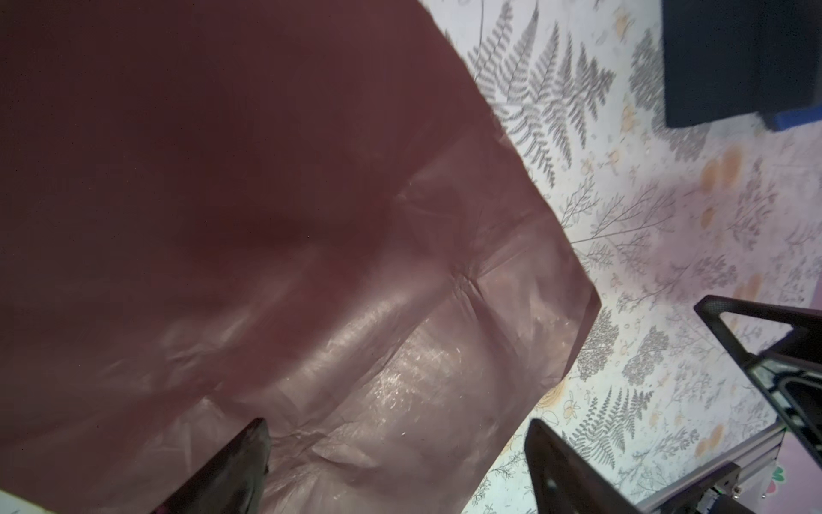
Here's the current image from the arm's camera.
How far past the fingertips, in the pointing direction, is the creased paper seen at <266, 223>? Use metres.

Depth-wise, along the approach, the creased paper seen at <266, 223> lies in front of the fingers by 0.069 m.

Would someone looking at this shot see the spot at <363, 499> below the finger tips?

Yes.

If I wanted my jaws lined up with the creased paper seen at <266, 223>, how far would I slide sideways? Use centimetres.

The left/right displacement of the creased paper seen at <266, 223> relative to the tool tip is 6.0 cm left.

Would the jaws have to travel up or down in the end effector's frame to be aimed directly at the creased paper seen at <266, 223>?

In the tool frame, pointing straight at the creased paper seen at <266, 223> requires the gripper to move up.

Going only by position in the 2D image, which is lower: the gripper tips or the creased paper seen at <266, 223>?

In the 2D image, the gripper tips appear lower than the creased paper seen at <266, 223>.

